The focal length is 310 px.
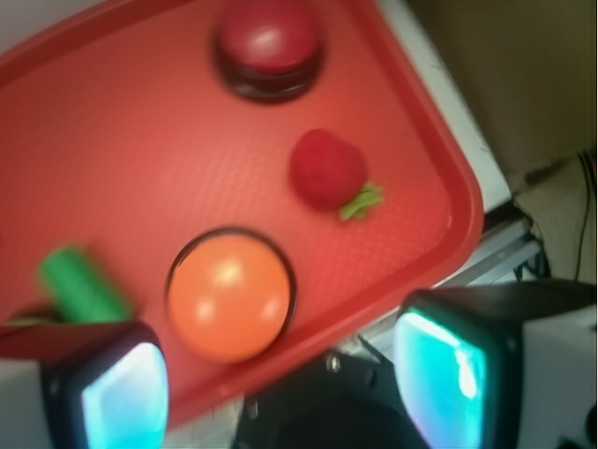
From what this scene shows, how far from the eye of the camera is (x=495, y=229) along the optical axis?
0.243 metres

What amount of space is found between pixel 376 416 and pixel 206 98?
0.868ft

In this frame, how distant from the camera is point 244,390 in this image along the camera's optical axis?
0.207m

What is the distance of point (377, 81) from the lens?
10.12 inches

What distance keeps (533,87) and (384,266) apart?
171 mm

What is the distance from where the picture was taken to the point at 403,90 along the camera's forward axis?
0.249 meters

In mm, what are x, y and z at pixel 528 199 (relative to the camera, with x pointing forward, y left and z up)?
(239, -200, 24)

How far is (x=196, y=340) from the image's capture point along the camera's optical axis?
18.7cm

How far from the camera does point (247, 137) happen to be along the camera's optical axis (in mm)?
242

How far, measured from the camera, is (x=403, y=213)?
9.57 inches

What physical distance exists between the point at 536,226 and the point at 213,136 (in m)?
0.271

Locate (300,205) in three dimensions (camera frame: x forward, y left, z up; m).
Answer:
(0.238, -0.013, 0.018)

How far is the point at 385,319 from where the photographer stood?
0.738 feet

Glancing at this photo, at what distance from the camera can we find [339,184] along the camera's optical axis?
213 millimetres

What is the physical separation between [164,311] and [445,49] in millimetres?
317

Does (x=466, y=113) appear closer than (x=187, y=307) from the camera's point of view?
No

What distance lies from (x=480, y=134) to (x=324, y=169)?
0.516 ft

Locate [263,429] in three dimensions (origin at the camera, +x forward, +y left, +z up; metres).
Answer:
(0.206, 0.014, -0.138)

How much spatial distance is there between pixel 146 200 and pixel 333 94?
171 millimetres
